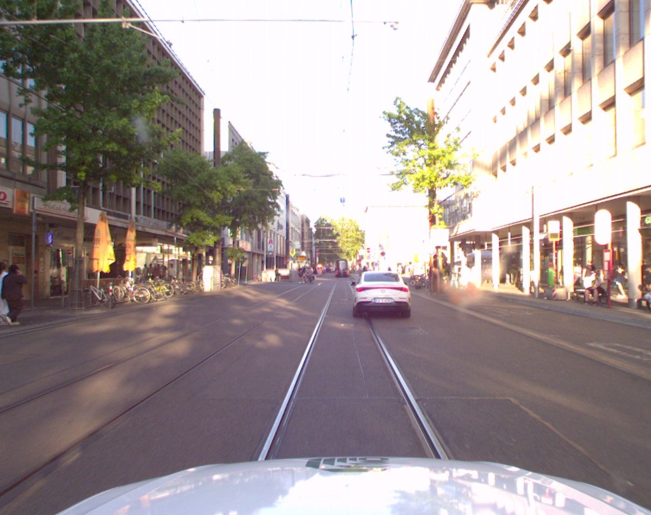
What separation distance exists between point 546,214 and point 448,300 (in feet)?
20.1

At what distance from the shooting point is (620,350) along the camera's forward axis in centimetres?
946

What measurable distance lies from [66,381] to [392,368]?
15.6ft

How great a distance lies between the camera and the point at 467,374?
23.8 feet

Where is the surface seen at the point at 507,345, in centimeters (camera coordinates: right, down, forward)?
(369, 175, 1012)

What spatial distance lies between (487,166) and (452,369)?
27.7 metres

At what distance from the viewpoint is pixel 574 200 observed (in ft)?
68.3

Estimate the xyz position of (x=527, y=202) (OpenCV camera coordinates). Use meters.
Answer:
(10.51, -2.79, 26.00)

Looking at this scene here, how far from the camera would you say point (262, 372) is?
24.8 ft

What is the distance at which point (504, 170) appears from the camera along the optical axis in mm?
30758

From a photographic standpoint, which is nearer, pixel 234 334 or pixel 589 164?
pixel 234 334

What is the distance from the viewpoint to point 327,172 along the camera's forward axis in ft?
114

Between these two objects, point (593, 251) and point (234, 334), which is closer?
point (234, 334)

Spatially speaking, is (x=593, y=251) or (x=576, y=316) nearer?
(x=576, y=316)

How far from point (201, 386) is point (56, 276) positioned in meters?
23.2

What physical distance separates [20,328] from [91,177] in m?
7.87

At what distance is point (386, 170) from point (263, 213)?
45.8 ft

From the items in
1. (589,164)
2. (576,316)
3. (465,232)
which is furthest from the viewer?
(465,232)

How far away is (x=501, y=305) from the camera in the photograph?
68.4 ft

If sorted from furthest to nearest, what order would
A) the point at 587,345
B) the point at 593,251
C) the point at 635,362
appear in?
the point at 593,251
the point at 587,345
the point at 635,362

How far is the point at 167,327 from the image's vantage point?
13.6 meters

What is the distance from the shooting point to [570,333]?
11854 millimetres

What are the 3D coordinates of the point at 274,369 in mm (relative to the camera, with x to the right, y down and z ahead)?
(-772, 1679, 7673)
